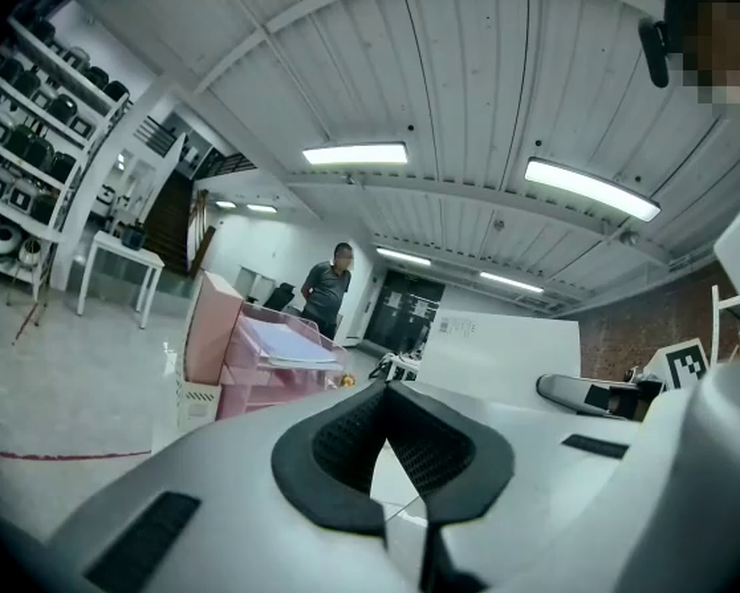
Distance to pixel (325,199) exceeds distance to pixel (429,177) by how much? In feet, please.

Approx. 4.9 feet

Which is the far one, pixel (377,329) or pixel (464,211)?

Pixel (377,329)

Can you tell how far pixel (361,240) is from the camera? In feet, please.

Approx. 13.9 feet

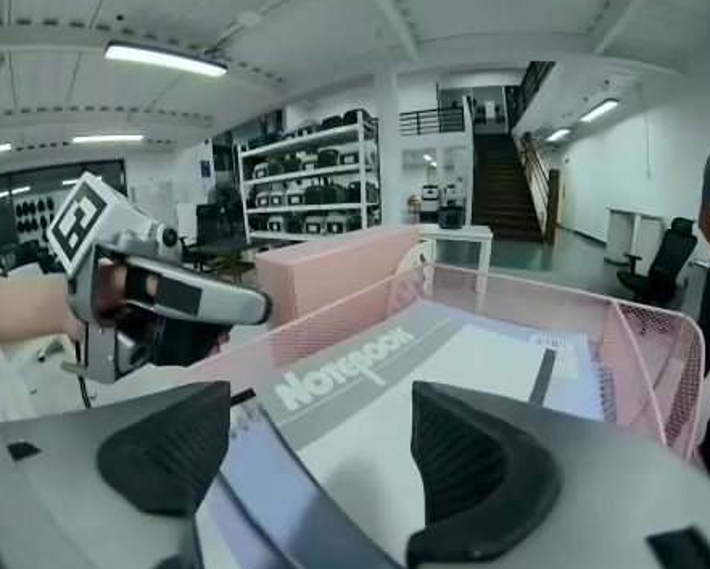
Distance to pixel (205,181) exceeds distance to pixel (334,165) by how much? In feet, please.

Approx. 8.4 feet

Which is the far one, pixel (285,139) or pixel (342,42)?

Pixel (285,139)

Can you tell how far pixel (372,170) is from the camera? In feet, please.

Approx. 9.2 feet

